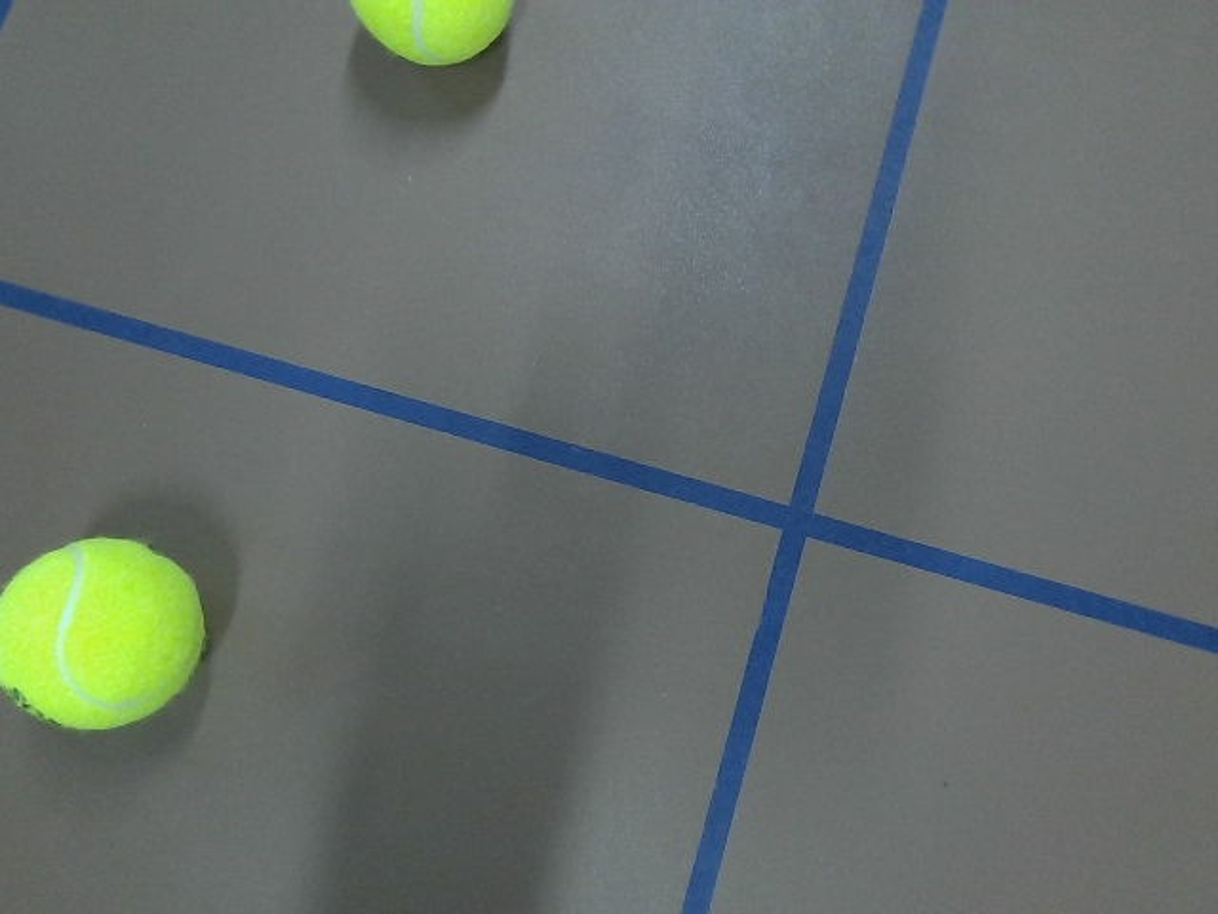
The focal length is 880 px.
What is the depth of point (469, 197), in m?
0.379
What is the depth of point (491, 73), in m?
0.387
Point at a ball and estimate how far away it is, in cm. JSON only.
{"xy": [103, 636], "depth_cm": 29.6}
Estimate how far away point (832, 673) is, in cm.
35.3
